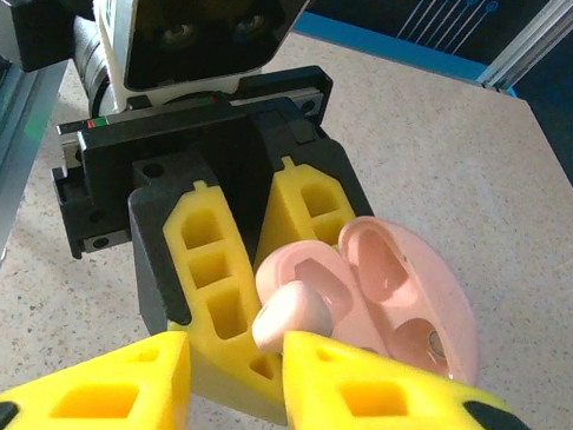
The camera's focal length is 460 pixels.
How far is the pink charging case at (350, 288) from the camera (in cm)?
10.3
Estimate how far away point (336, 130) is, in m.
0.572
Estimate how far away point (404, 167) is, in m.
0.569
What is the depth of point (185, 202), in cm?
12.5
